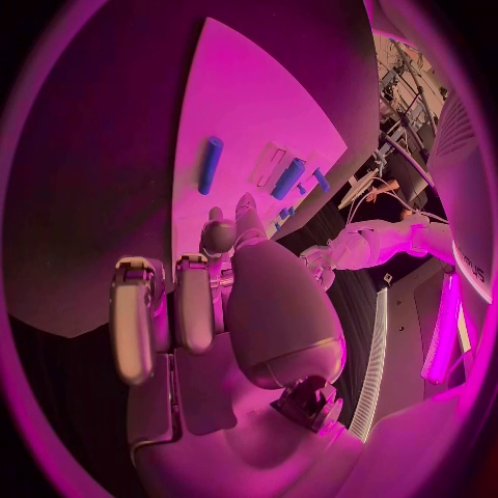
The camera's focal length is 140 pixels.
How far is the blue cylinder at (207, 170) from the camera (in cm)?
11.6
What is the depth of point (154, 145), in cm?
8.7
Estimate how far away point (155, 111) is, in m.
0.07
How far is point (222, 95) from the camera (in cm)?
8.5
